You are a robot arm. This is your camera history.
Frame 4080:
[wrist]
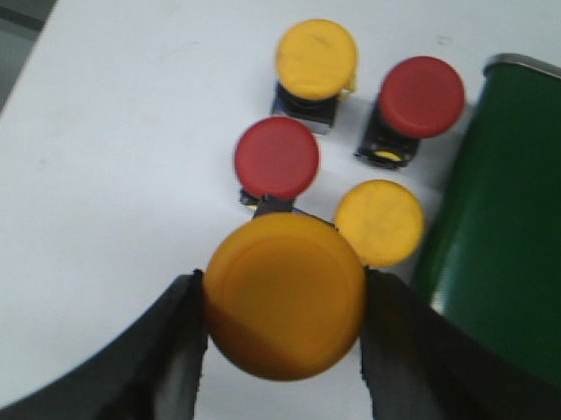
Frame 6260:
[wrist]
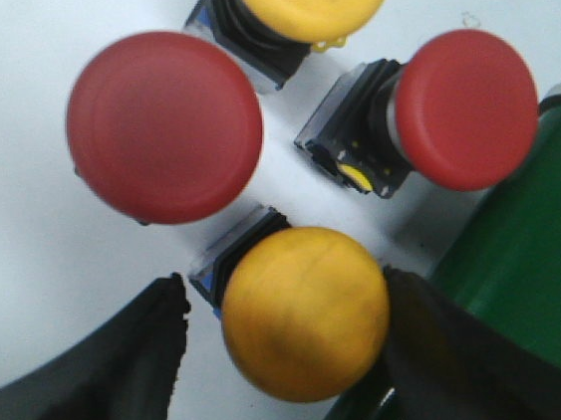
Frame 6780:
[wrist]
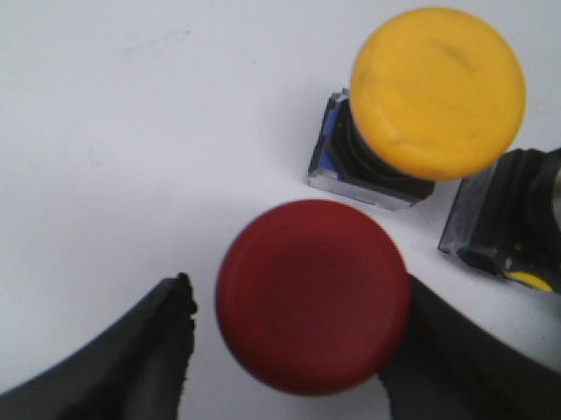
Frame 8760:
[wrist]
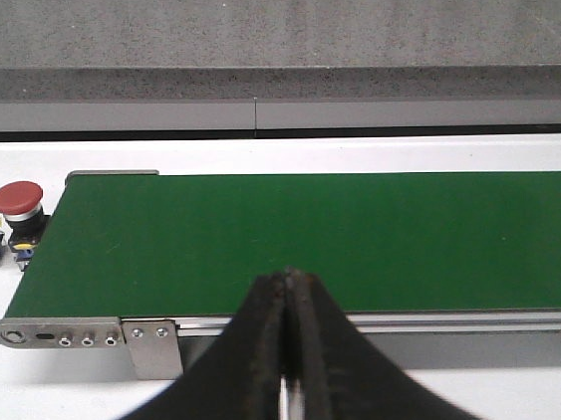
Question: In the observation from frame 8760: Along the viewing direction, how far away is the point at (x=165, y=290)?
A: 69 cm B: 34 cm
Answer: B

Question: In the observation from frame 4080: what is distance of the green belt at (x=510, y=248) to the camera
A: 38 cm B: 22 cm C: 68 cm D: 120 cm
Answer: B

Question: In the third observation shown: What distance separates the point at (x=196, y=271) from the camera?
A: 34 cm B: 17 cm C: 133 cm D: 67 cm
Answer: B

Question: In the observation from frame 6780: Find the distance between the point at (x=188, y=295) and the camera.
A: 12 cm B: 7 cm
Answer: A

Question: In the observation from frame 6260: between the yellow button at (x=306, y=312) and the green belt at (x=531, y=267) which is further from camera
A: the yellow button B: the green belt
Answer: B

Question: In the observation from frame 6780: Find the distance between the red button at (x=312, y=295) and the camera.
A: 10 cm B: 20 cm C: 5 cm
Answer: A

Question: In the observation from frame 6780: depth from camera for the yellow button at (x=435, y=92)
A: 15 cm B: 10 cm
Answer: B

